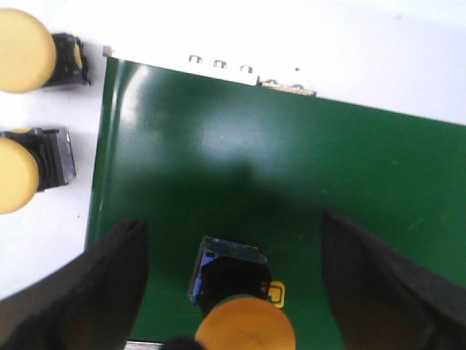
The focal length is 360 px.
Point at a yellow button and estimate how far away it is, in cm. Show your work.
Position in the image: (18, 165)
Opposite edges: (19, 144), (19, 208)
Apparent size = 208 − 144 = 64 px
True size ≈ 3.2 cm
Depth = focal length × true size ÷ apparent size = 360 × 3.2 ÷ 64 = 18.0 cm
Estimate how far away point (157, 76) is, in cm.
18.4
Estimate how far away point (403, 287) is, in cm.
7.6
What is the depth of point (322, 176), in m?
0.204
